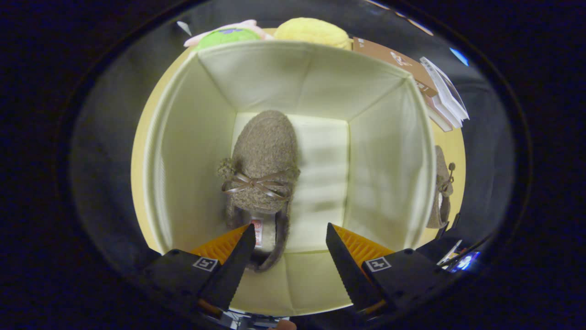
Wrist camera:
(1) Can you tell me whether the spot at pixel (373, 90) or the storage box at (183, 151) is closer to the camera?
Solution: The storage box at (183, 151) is closest.
(2) Can you tell me whether the spot at pixel (223, 90) or the spot at pixel (312, 67) is closer to the camera?
Solution: The spot at pixel (312, 67) is closest.
(3) Can you tell me whether the spot at pixel (398, 107) or the spot at pixel (367, 134) is closer to the camera?
Solution: The spot at pixel (398, 107) is closest.
